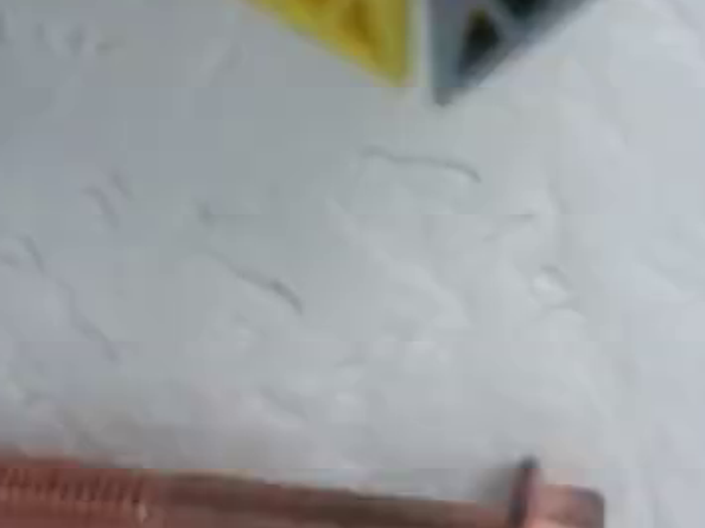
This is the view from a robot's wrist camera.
What depth does the camera see the surface at (x=161, y=264) at?
[A] 13.9 inches [B] 1.6 inches [C] 3.3 inches [D] 6.7 inches
D
Distance between the surface at (x=149, y=137) and the surface at (x=241, y=292) please
[A] 1.4 inches [B] 0.9 inches
A
Tell me the distance from the camera to the surface at (x=684, y=191).
[A] 6.4 inches [B] 3.6 inches
A
